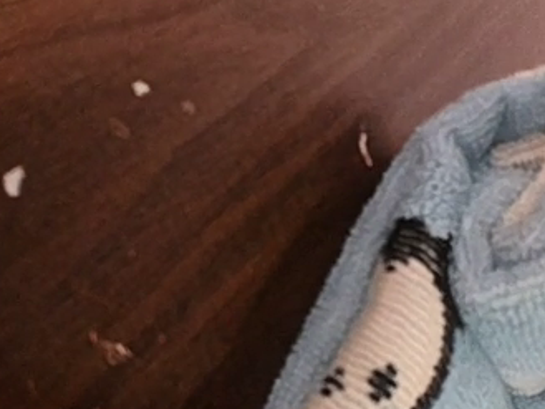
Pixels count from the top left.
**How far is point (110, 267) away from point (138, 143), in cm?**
1.7

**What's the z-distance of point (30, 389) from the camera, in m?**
0.062

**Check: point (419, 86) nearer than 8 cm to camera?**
no

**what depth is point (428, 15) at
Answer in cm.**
12.5

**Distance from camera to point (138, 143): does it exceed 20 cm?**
no

